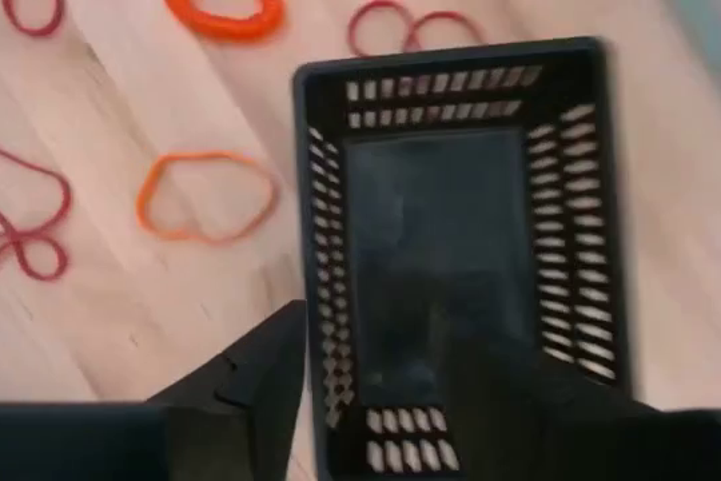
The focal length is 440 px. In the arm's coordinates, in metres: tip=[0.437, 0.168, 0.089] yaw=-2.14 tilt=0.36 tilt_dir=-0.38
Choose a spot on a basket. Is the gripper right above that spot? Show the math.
Basket: at (459, 214)
Where the gripper would land: (373, 281)
Error right in the picture ≈ 0.040 m
Error up in the picture ≈ 0.032 m
Picture right, in the arm's axes = (cos(yaw), sin(yaw)) = (cos(-2.14), sin(-2.14)) = (-0.539, -0.842)
Picture up, in the arm's axes = (-sin(yaw), cos(yaw)) = (0.842, -0.539)
Move = error right · picture right + error up · picture up = 0.040 · (-0.539, -0.842) + 0.032 · (0.842, -0.539) = (0.005, -0.051) m
Goal = tip + move = (0.437, 0.168) + (0.005, -0.051) = (0.442, 0.117) m
Distance to move = √(0.005² + (-0.051)²) = 0.051 m
Lined up (within 0.02 m)? 0.051 ≥ 0.02, so no
